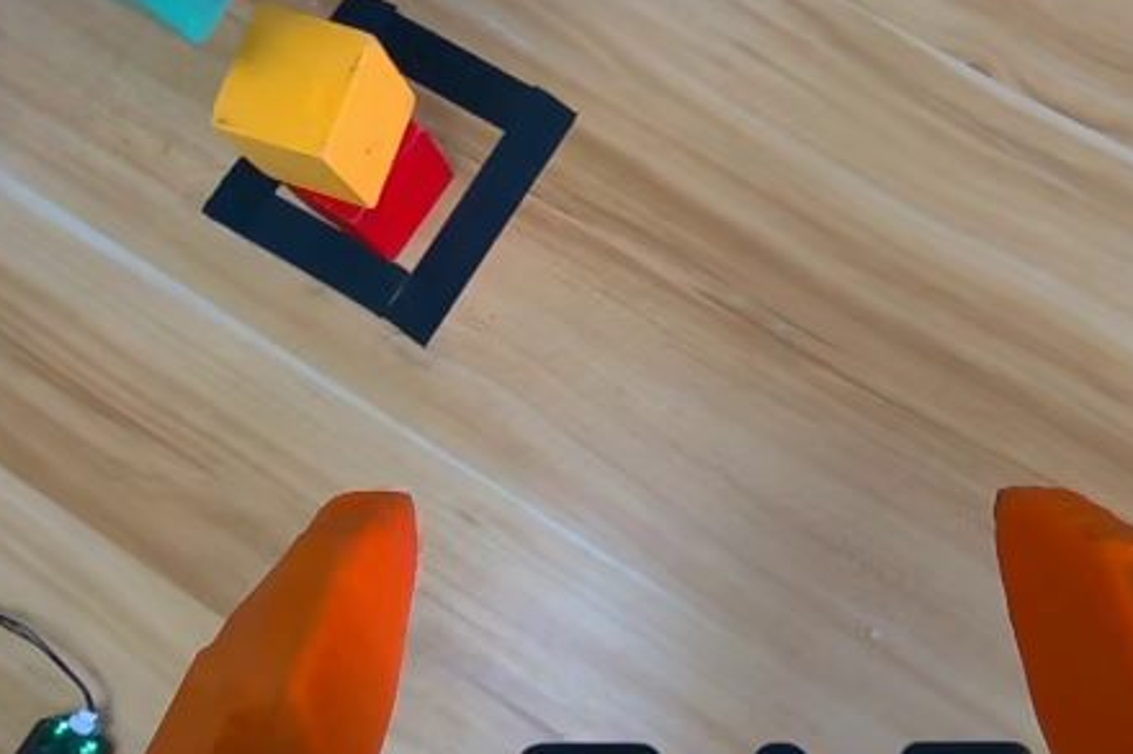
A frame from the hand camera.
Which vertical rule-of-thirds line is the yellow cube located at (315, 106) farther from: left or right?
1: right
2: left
1
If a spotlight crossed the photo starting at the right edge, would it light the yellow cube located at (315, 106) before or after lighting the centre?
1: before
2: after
2
